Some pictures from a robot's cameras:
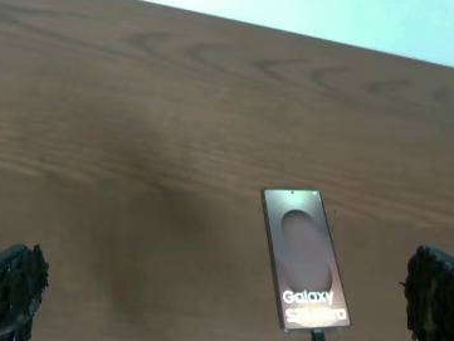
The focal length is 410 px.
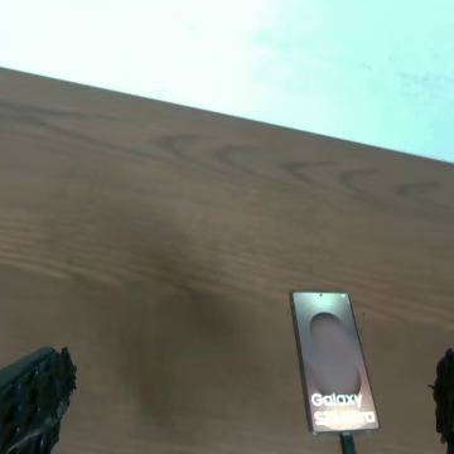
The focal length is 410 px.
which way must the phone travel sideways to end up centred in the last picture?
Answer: Left.
